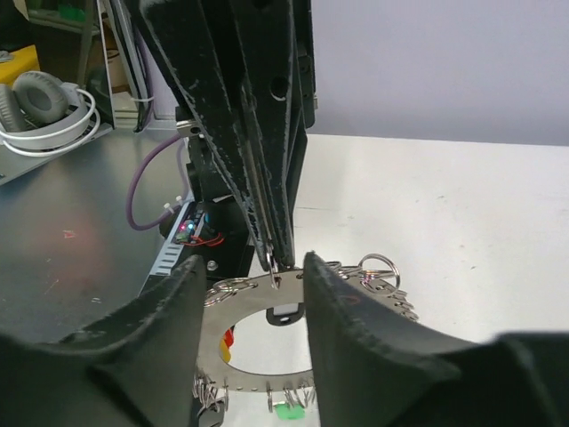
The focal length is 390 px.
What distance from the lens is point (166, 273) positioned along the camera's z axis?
48.1 cm

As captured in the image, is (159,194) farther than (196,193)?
Yes

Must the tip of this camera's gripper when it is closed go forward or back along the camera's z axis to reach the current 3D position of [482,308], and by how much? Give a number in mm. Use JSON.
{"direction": "forward", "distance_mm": 292}

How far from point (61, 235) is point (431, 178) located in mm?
567

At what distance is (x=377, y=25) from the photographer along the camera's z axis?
2.083ft

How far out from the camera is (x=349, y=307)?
93mm

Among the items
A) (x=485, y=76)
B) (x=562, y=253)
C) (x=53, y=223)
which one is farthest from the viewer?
(x=485, y=76)

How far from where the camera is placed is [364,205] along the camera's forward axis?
1.869ft

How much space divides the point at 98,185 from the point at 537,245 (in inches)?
25.67

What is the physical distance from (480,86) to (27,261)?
2.494ft

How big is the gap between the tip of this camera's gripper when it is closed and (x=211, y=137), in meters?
0.059

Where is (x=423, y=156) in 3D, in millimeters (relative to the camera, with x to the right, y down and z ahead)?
(230, -96, 657)

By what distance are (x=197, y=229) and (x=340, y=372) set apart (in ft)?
1.559

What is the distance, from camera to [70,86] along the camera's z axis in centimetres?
73.0

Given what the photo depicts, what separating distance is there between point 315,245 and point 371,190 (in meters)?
0.146

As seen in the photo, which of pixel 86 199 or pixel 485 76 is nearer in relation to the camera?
pixel 86 199

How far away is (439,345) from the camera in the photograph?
6.6 centimetres

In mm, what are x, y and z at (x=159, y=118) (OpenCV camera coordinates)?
(-261, -197, 781)

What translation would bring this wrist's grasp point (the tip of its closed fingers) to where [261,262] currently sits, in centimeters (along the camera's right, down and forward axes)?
(0.1, 0.5, 3.8)

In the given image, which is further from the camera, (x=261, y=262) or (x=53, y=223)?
(x=53, y=223)

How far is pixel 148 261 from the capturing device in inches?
19.70

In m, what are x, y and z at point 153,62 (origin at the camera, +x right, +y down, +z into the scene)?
(-0.253, -0.290, 0.721)

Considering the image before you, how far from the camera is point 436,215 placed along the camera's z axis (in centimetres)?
55.1

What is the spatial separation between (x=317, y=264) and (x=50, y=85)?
79.0 cm

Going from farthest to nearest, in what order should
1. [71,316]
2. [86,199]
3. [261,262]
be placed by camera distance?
[86,199] → [71,316] → [261,262]

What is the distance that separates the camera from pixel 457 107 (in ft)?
2.293

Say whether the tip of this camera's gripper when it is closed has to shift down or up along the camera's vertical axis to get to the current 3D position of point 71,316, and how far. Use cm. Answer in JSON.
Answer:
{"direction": "down", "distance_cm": 10.3}
